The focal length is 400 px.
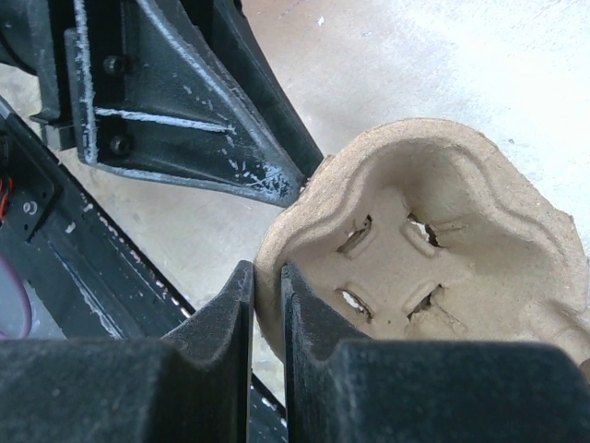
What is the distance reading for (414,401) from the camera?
0.03 meters

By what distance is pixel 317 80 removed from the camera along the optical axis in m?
0.29

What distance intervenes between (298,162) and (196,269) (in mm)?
184

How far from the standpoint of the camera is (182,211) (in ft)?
1.07

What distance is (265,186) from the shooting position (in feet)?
0.47

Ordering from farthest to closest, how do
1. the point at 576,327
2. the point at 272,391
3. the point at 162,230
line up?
the point at 162,230
the point at 272,391
the point at 576,327

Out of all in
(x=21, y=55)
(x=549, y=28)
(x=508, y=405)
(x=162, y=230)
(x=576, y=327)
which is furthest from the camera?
(x=162, y=230)

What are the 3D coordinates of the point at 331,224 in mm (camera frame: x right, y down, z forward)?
(13, 1, 142)

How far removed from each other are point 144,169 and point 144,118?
0.065 ft

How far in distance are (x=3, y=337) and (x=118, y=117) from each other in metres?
0.37

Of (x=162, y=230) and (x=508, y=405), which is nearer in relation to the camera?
(x=508, y=405)

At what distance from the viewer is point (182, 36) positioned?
0.423ft

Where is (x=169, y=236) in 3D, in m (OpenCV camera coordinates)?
(-0.106, 0.013, 0.329)

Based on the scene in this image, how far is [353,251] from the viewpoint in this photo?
0.541ft

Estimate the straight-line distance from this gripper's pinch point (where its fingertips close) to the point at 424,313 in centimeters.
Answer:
7.1

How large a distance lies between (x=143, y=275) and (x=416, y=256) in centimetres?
24.4

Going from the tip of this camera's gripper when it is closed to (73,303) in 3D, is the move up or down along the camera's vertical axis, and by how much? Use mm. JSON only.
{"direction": "down", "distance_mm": 58}

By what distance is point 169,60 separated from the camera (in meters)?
0.14

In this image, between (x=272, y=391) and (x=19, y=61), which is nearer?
(x=19, y=61)

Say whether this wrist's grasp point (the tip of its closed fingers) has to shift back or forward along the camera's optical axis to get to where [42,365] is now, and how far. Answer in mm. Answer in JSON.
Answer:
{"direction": "back", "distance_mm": 118}

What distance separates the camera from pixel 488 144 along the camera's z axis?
0.14m

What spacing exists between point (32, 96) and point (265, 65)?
0.37m

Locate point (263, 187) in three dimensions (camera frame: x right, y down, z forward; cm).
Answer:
(-1.2, -1.2, 14.5)

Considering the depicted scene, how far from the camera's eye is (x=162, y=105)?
14.6 centimetres

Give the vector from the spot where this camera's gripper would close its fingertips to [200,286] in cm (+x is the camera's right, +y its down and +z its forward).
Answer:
(-6.5, 3.4, 16.5)

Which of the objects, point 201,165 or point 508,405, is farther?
point 201,165

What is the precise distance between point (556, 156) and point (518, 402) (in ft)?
0.79
